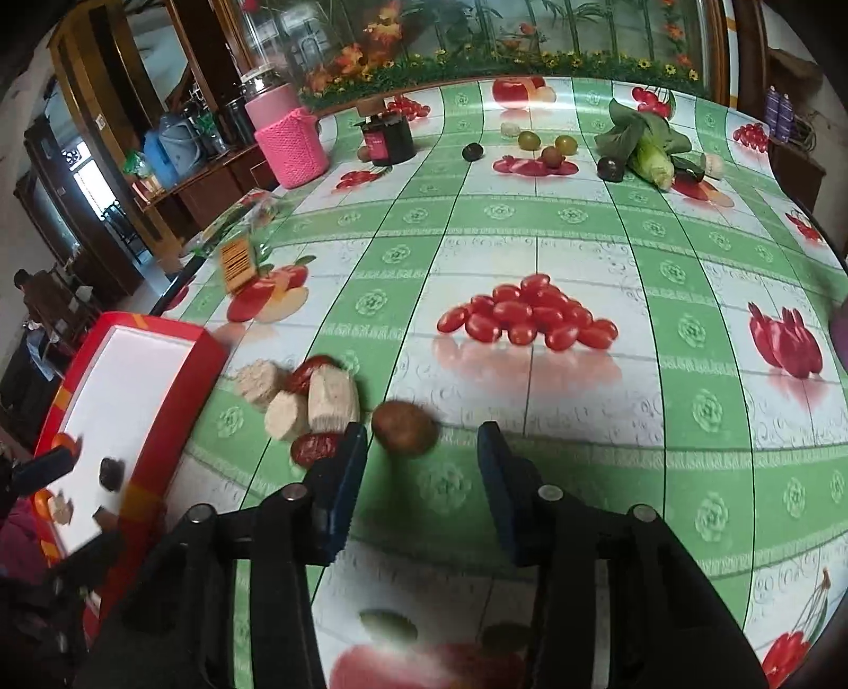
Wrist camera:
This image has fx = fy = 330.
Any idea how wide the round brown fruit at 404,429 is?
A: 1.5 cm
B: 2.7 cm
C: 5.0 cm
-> B
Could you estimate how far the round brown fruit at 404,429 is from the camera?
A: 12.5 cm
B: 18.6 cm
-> A
